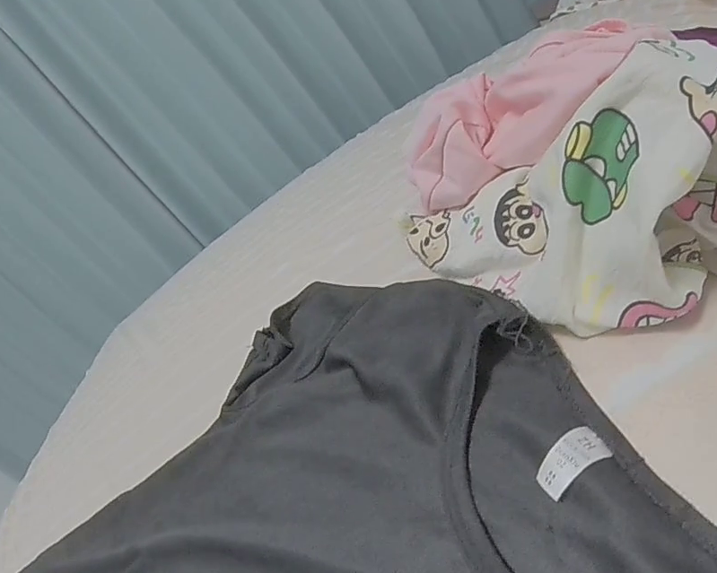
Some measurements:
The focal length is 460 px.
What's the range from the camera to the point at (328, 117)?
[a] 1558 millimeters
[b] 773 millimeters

[a] 1558 millimeters

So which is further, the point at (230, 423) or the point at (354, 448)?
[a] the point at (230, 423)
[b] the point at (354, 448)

[a] the point at (230, 423)

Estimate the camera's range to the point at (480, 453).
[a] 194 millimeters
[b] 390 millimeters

[a] 194 millimeters

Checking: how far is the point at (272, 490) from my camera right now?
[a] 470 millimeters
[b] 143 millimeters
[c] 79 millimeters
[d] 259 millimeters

[d] 259 millimeters

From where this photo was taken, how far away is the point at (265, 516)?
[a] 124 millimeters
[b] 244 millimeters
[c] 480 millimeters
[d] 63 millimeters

[b] 244 millimeters

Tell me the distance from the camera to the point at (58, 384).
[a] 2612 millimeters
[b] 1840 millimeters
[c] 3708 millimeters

[b] 1840 millimeters

